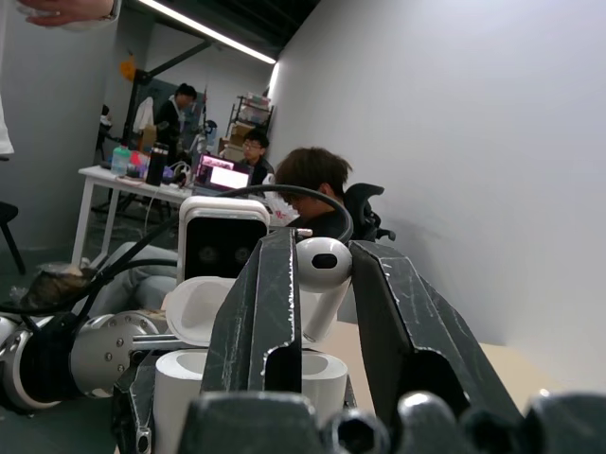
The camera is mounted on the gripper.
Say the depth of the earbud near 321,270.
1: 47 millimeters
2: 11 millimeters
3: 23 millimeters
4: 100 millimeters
4
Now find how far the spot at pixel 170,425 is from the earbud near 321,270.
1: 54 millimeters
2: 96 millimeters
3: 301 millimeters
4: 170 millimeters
1
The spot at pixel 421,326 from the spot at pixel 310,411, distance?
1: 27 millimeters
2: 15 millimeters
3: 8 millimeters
1
